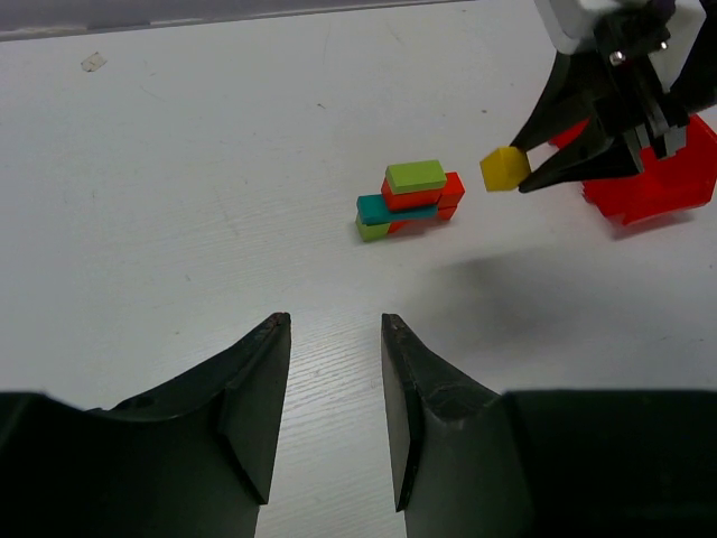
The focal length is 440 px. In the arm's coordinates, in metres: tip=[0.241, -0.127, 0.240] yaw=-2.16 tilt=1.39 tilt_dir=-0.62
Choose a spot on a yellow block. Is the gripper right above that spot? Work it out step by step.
Yellow block: pixel (506, 167)
Spot straight below the gripper: (297, 432)
Gap right in the image: about 0.134 m
Gap up in the image: about 0.167 m
Image right, in the arm's axes = (cos(yaw), sin(yaw)) = (cos(-2.16), sin(-2.16)) = (-0.556, -0.831)
Image up, in the arm's axes = (-sin(yaw), cos(yaw)) = (0.831, -0.556)
Move = gap right * image right + gap up * image up = 0.134 * (-0.556, -0.831) + 0.167 * (0.831, -0.556) = (0.064, -0.204) m
Goal = tip + move = (0.241, -0.127) + (0.064, -0.204) = (0.305, -0.331) m
Length of the move = sqrt(0.064^2 + (-0.204)^2) = 0.214 m
Lined up (within 0.02 m)? 0.214 >= 0.02, so no
